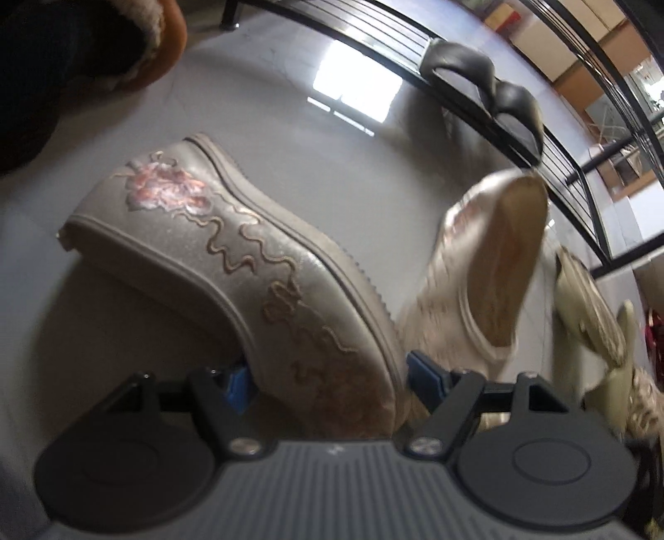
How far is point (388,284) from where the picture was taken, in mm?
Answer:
250 mm
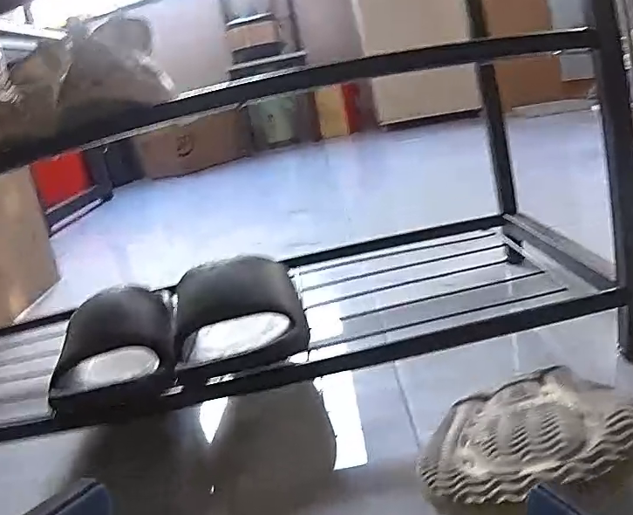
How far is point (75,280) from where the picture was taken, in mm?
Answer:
1252 mm
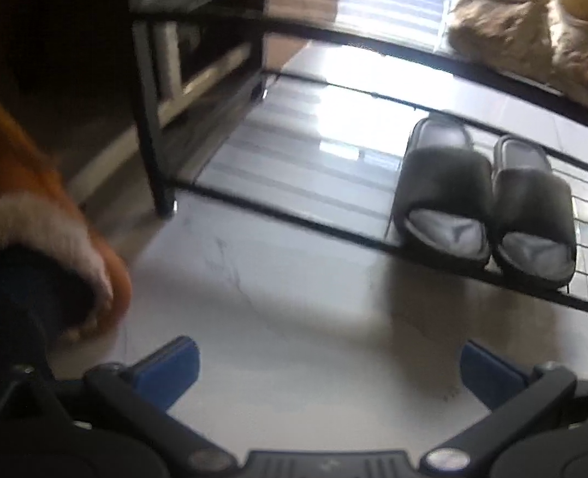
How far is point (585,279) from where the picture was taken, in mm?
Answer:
461 mm
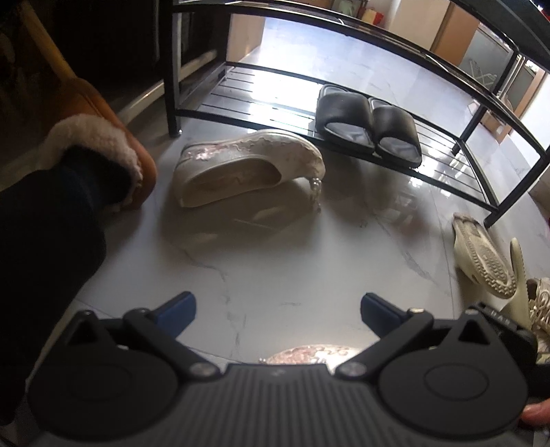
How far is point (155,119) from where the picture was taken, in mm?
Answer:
476 mm
